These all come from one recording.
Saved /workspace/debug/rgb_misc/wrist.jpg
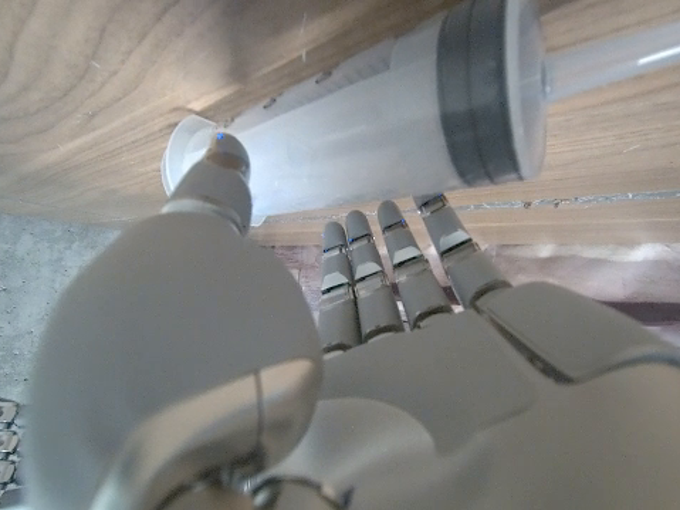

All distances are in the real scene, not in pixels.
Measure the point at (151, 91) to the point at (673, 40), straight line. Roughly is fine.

About 8 in, straight-line.

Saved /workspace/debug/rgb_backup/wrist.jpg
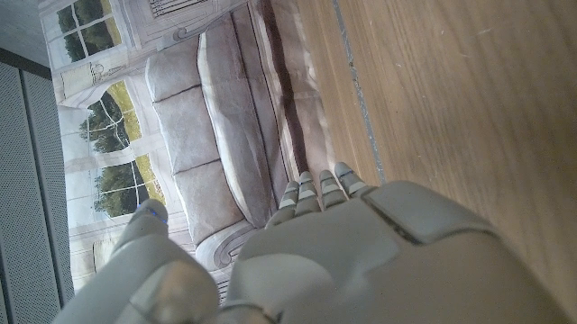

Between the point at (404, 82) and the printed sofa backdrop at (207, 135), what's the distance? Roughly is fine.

Roughly 19 in in a straight line.

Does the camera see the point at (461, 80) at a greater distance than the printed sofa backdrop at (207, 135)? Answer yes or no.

no

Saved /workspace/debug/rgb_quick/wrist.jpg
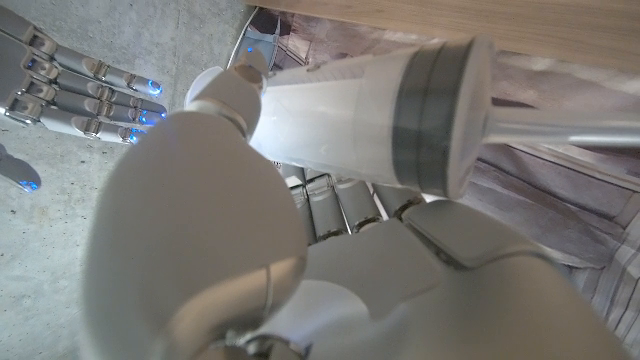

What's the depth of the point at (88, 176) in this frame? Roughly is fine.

It's about 29 in away.

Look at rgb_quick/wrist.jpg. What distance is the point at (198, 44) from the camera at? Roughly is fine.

The camera is 31 in from the point at (198, 44).

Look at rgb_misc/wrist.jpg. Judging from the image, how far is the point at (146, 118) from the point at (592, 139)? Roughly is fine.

Roughly 10 in in a straight line.

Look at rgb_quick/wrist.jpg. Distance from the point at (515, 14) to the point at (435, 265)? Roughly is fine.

About 17 in.

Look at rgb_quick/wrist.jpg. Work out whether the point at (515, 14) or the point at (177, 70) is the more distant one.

The point at (177, 70) is more distant.

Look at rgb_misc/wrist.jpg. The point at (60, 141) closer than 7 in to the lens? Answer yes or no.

no

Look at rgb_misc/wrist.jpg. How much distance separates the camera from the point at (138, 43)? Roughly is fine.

Looks like 5 in.

